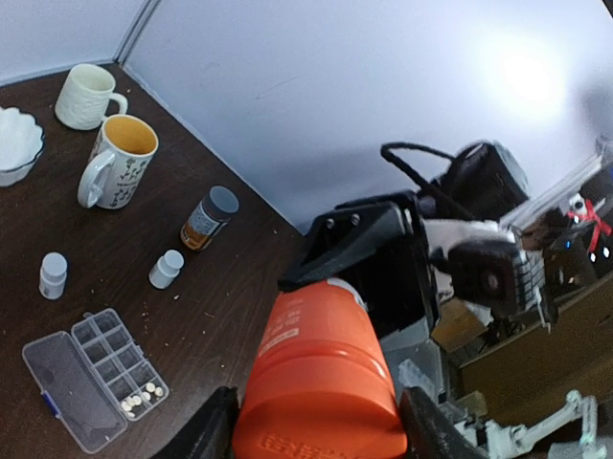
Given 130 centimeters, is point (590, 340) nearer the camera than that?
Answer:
No.
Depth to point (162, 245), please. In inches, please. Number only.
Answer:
18.4
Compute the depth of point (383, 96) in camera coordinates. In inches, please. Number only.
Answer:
25.1
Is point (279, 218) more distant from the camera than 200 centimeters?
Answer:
No.
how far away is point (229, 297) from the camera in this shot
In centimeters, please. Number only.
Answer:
50.4
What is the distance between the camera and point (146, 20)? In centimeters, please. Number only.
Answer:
60.5
